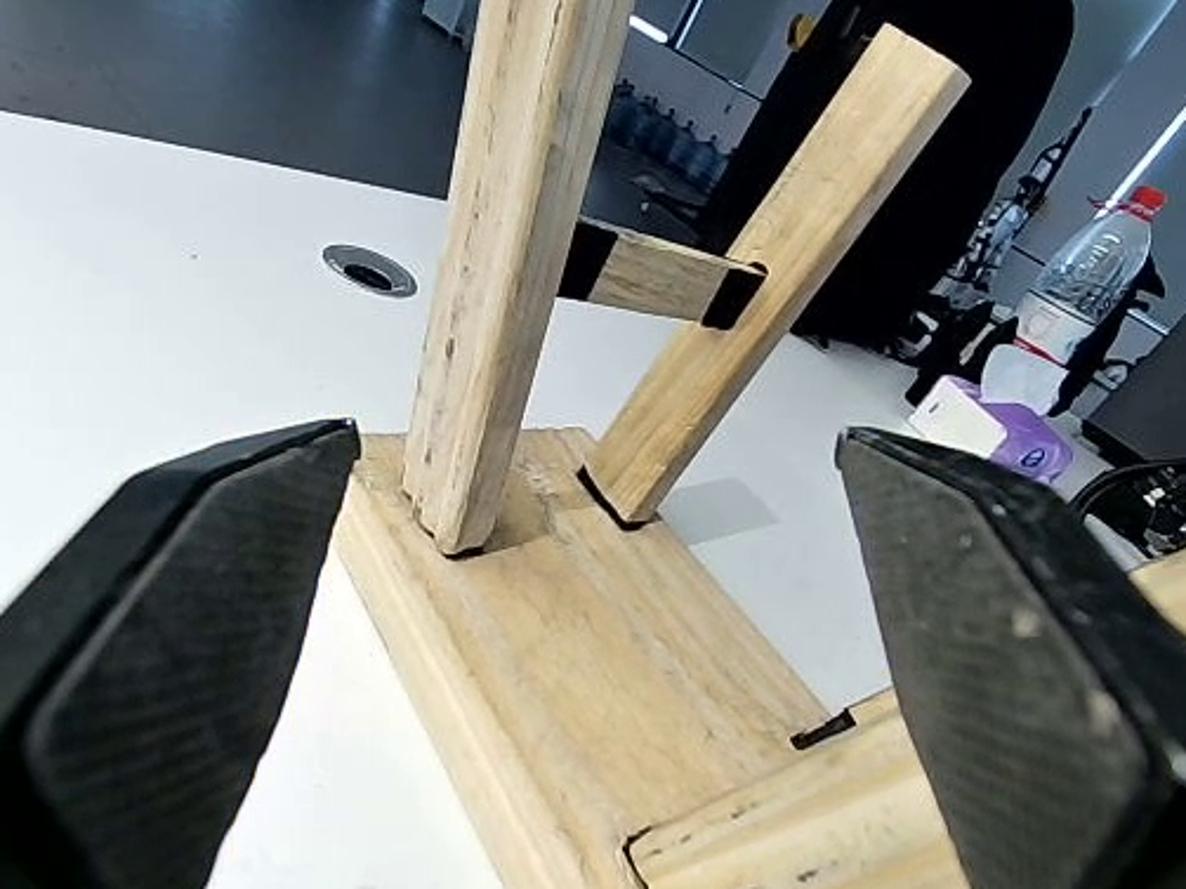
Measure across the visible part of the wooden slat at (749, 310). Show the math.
Real span ≈ 22.0 cm
Edge pixels: (613, 508), (929, 50)
Apparent span = √((929 - 613)² + (508 - 50)²) = 556 px
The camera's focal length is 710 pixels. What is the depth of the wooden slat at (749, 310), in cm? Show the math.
Distance = focal length · real span / apparent span = 710 · 22.0 / 556 = 28.1 cm
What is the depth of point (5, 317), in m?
0.267
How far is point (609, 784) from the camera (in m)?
0.205
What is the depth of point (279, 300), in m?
0.368
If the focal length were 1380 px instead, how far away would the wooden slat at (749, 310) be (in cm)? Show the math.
Distance = focal length · real span / apparent span = 1380 · 22.0 / 556 = 54.6 cm
